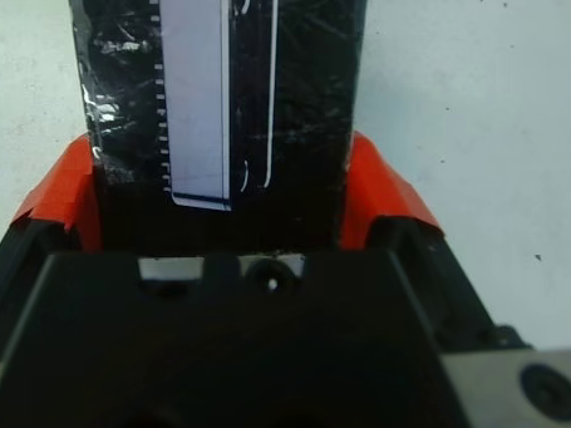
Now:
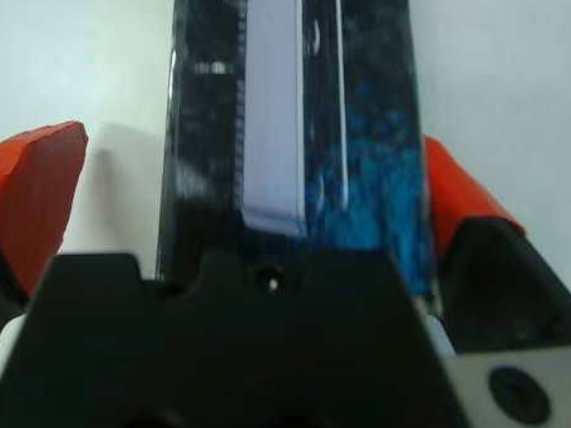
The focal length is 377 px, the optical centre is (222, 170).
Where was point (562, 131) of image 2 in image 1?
[460, 65]
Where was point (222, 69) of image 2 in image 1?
moved
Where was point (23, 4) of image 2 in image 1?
out of view
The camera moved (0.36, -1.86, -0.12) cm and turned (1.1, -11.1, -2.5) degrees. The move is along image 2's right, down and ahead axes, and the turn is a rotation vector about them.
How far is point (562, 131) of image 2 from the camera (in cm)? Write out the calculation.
Match in image 1: (460, 65)
Lens distortion: small
Without the rotation = (460, 65) rotated by (-1.1, 11.1, 2.5) degrees = (582, 70)
Shift in y = 70 - 131 = -61 px
Pixels from centre = 70 - 170 = -100 px
Depth = (focal length × move down - pixels from centre × move ahead) / shift = (377 × (-1.86) - (-100) × (-0.12)) / (-61) = (-701.22 - 12) / (-61) = -713.22 / (-61) = 11.7 cm
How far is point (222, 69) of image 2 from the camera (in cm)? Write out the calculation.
Match in image 1: it moved, so can't triangulate
Estimated depth ≈ 8.8 cm
